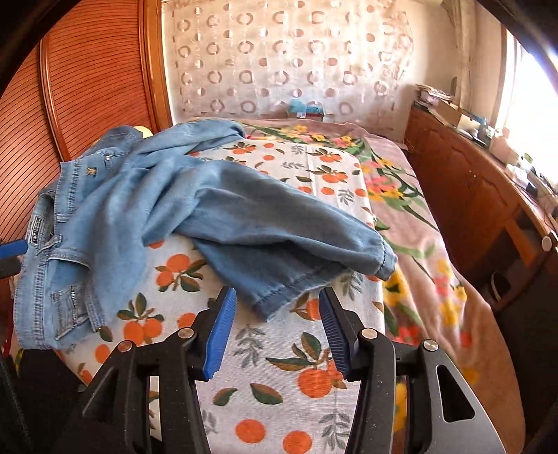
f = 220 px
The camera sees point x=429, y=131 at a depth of 1235 millimetres.
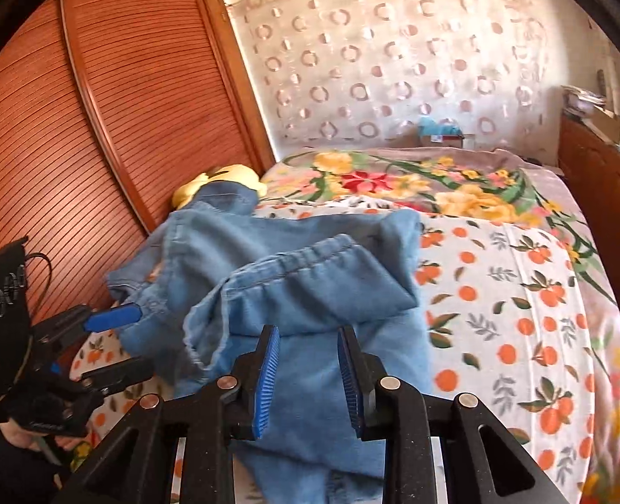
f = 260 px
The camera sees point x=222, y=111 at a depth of 1042 millimetres.
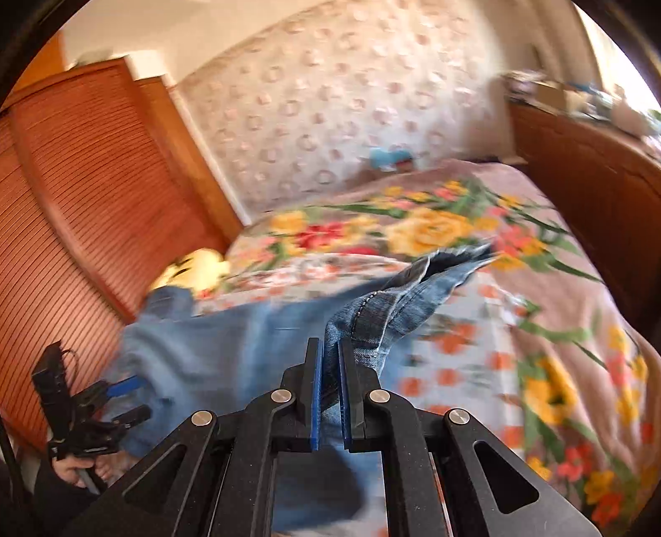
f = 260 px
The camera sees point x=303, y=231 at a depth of 1163 millimetres.
